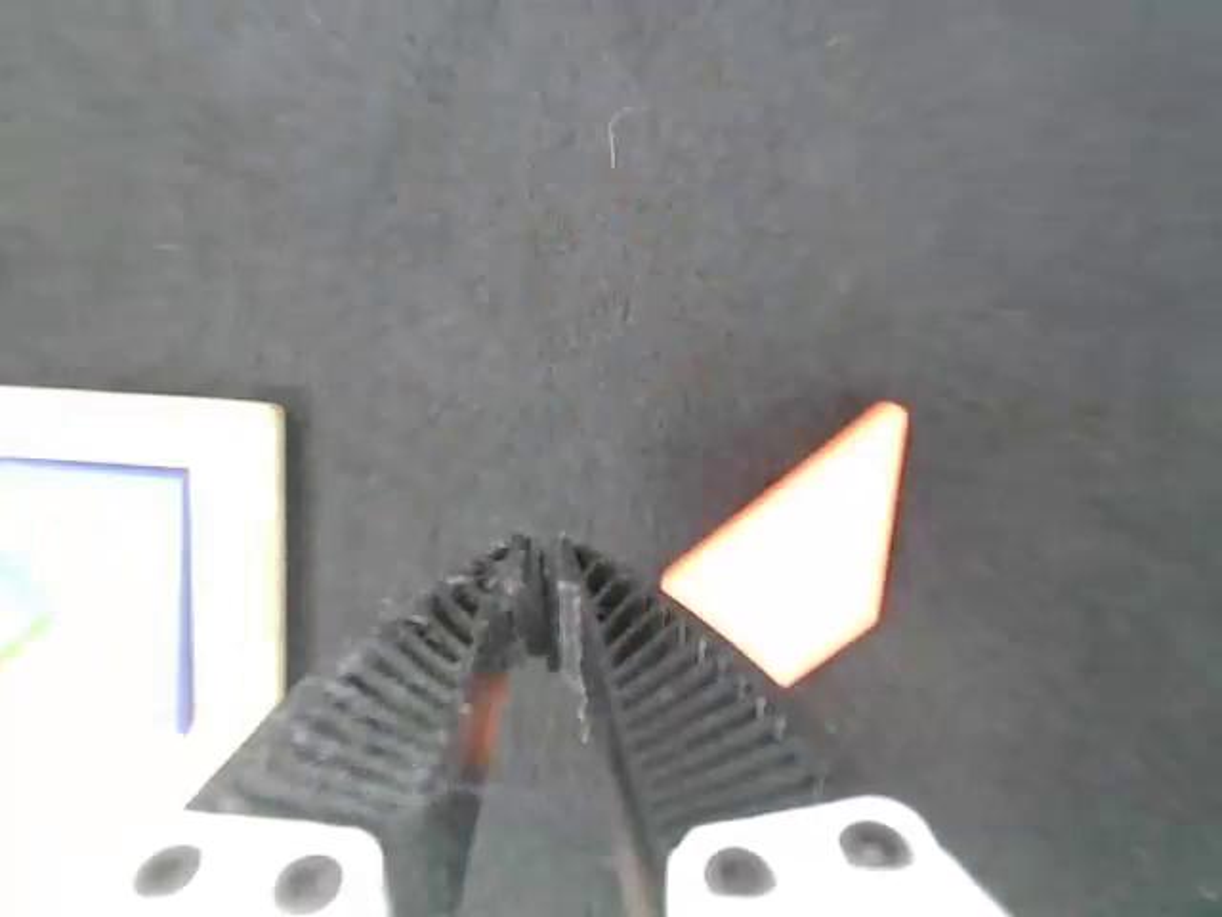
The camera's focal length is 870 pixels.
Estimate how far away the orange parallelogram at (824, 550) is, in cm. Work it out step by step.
Real span: about 3.1 cm
Endpoints: (773, 485), (877, 617)
Span in the image = sqrt((877 - 773)^2 + (617 - 485)^2) = 168 px
Depth = focal length * real span / span in the image = 870 * 3.1 / 168 = 16.1 cm
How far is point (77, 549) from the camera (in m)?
0.15
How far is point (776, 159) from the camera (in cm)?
14.3
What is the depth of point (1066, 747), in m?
0.16
